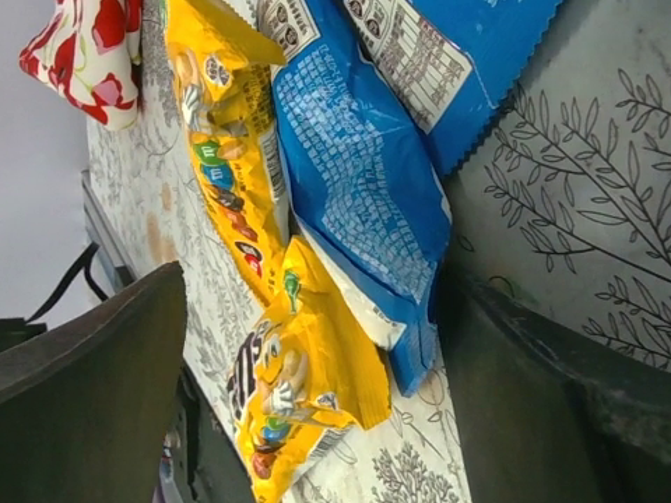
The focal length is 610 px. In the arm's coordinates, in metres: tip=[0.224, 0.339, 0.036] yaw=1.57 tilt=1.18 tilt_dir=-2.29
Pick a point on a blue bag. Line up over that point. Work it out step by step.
Blue bag: at (361, 175)
Spot straight below the gripper: (345, 269)
Gap right in the image ≈ 0.007 m
Gap up in the image ≈ 0.025 m
Image right, in the arm's axes = (cos(yaw), sin(yaw)) = (cos(1.57), sin(1.57)) = (0.001, 1.000)
Image up, in the arm's axes = (-sin(yaw), cos(yaw)) = (-1.000, 0.001)
Move = gap right × image right + gap up × image up = 0.007 × (0.001, 1.000) + 0.025 × (-1.000, 0.001) = (-0.025, 0.007) m
New position = tip + move = (0.224, 0.339) + (-0.025, 0.007) = (0.199, 0.346) m
Distance to move = √((-0.025)² + 0.007²) = 0.026 m
Lined up before the move (within 0.02 m)? 0.026 ≥ 0.02, so no
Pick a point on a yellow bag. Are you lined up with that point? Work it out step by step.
Yellow bag: at (313, 398)
Spot straight below the gripper: (345, 269)
Gap right in the image ≈ -0.013 m
Gap up in the image ≈ -0.043 m
Image right, in the arm's axes = (cos(yaw), sin(yaw)) = (cos(1.57), sin(1.57)) = (0.001, 1.000)
Image up, in the arm's axes = (-sin(yaw), cos(yaw)) = (-1.000, 0.001)
Move = gap right × image right + gap up × image up = -0.013 × (0.001, 1.000) + (-0.043) × (-1.000, 0.001) = (0.043, -0.013) m
New position = tip + move = (0.224, 0.339) + (0.043, -0.013) = (0.267, 0.326) m
Distance to move = √(0.043² + (-0.013)²) = 0.045 m
Lined up (within 0.02 m)? 0.045 ≥ 0.02, so no
